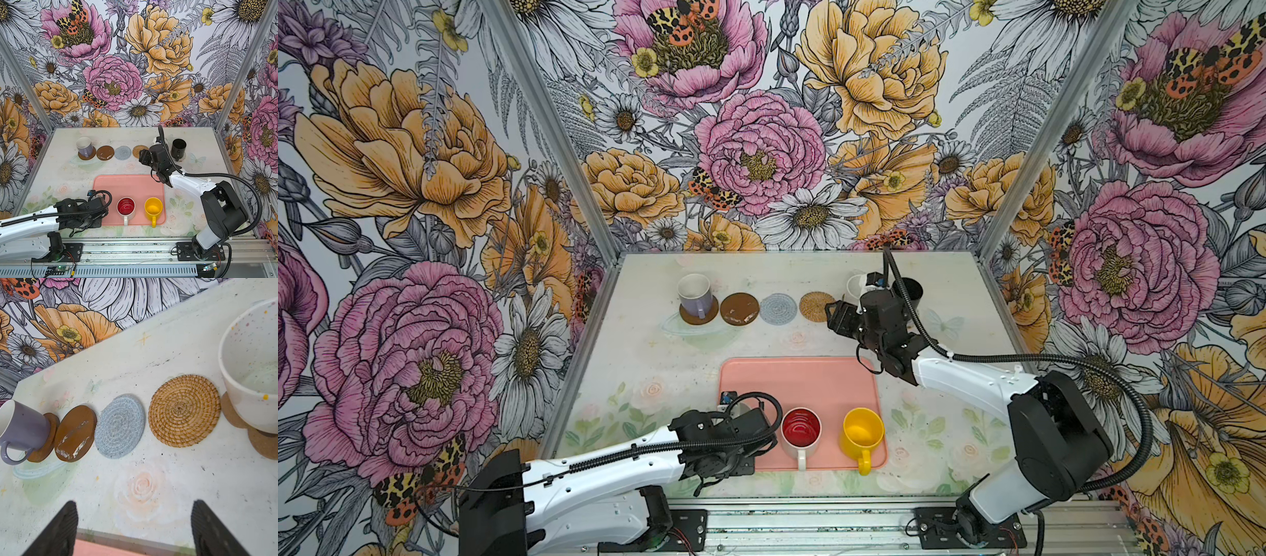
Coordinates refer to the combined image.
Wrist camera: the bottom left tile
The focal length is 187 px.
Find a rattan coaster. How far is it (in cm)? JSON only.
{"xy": [184, 411], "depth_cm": 26.9}
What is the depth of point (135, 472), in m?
0.278
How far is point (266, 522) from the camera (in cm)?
18.1
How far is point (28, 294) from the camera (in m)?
0.419
